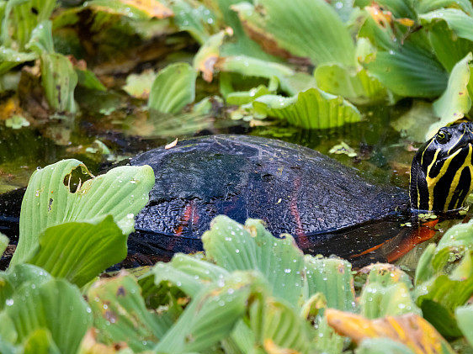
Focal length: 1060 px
By my estimate, the green leaf at pixel 79,203 is 803 mm from the camera.
The camera depth at the turtle shell at pixel 259,187 is 1045 mm.
The estimated distance from the green leaf at pixel 79,203 to the turtle shell at pixel 259,187 is 270 mm.
